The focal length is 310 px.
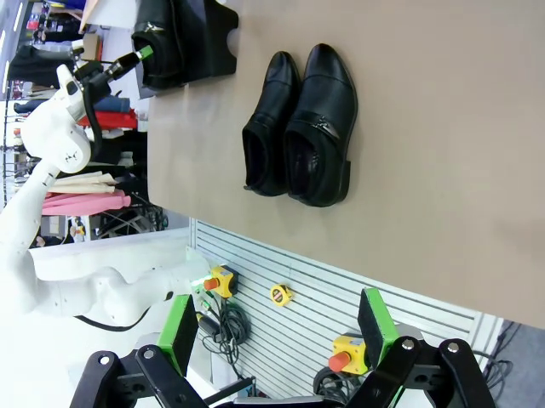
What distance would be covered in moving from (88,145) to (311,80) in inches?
19.24

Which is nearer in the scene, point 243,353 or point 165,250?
point 243,353

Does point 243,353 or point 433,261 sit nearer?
point 433,261

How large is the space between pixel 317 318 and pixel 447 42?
2.210 feet

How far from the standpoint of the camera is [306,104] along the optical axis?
1.498 ft

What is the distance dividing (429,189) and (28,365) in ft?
7.090

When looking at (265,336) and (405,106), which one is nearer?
(405,106)

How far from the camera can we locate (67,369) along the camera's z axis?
147.1 centimetres

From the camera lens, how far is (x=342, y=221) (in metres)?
0.515

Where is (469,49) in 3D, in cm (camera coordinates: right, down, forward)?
(27.1, -22.0, 32.3)

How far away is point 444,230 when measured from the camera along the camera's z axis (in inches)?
15.36

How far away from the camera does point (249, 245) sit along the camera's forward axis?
917 millimetres

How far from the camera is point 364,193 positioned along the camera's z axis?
479mm

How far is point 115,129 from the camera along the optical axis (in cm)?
173.0

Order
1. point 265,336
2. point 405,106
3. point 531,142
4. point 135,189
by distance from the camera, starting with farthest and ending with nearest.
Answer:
point 135,189 > point 265,336 > point 405,106 > point 531,142

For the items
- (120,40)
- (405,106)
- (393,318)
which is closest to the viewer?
(405,106)

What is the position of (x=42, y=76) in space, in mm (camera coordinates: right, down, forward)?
(-1450, -830, 1416)

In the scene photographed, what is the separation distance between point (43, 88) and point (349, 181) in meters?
1.988

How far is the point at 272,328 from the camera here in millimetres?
881

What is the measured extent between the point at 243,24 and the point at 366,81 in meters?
0.369

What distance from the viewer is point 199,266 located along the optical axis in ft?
3.436

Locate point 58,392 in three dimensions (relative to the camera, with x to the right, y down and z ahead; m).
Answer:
(-1.393, 1.191, 1.386)

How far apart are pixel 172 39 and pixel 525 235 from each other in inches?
28.76
